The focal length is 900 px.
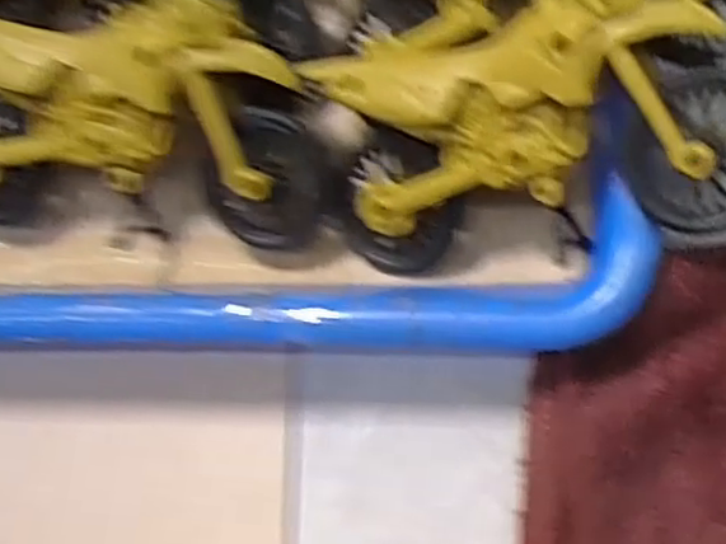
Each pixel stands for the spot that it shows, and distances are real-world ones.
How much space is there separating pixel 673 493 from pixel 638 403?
2.5cm

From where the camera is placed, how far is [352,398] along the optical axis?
25.6cm

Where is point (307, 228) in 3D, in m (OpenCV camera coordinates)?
(-0.014, -0.012, 0.260)

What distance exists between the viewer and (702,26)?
19.4 cm

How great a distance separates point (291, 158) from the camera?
0.254 meters

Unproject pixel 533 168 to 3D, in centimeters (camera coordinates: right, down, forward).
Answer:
(4.2, -2.5, 21.7)

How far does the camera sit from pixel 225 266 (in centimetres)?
27.6

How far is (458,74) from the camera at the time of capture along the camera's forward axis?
0.728 ft

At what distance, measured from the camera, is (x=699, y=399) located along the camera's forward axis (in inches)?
8.68

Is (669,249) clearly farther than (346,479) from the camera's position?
No

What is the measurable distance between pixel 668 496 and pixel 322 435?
0.325 feet

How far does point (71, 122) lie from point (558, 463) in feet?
0.528

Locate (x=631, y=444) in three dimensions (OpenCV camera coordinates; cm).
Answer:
(7.0, 4.5, 22.3)

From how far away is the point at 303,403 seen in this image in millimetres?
265

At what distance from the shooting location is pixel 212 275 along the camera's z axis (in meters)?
0.278

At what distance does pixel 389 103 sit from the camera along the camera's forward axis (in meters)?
0.230

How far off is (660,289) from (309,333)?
0.297 ft

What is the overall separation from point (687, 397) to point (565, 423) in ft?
0.106

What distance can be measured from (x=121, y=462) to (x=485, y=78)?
61.1 cm
